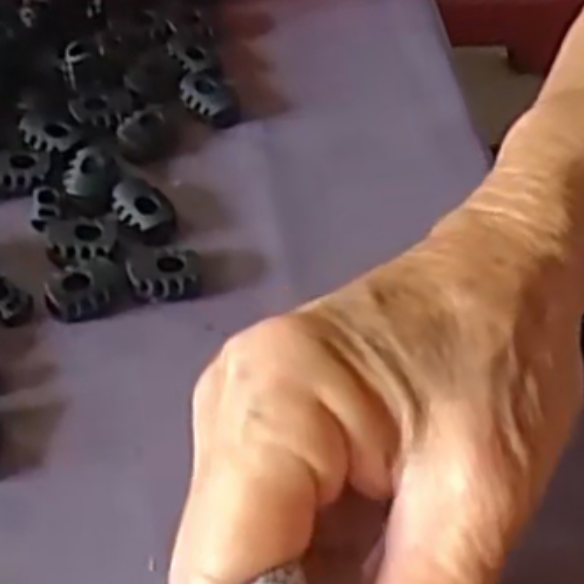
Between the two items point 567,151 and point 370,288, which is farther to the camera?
point 567,151

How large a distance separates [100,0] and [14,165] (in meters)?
0.086

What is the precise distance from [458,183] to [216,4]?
0.119 metres

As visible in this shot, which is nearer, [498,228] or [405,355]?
[405,355]

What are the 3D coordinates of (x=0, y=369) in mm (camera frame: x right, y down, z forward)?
(-80, 21, 296)

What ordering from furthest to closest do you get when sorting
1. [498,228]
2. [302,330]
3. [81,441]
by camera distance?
[81,441]
[498,228]
[302,330]

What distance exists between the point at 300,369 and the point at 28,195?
0.531 ft

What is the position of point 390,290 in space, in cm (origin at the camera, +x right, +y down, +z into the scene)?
(2.0, 0.0, 22.0)

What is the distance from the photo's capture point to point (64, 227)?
1.061ft

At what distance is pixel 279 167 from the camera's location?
0.363 metres

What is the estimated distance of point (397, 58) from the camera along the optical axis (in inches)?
15.93

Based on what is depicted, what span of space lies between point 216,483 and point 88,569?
80 millimetres

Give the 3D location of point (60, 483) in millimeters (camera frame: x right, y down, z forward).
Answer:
(-59, 48, 277)

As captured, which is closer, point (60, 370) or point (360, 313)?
point (360, 313)

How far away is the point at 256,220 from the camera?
0.345 metres

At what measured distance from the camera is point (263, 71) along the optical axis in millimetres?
389

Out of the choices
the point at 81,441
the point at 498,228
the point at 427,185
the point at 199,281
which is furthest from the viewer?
the point at 427,185

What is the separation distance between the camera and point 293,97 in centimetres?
38.7

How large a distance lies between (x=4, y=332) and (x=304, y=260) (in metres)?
0.093

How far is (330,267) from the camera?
335mm

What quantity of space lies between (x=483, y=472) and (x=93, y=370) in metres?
0.131

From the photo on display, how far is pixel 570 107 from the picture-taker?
0.273 meters

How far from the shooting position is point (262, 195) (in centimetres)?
35.4
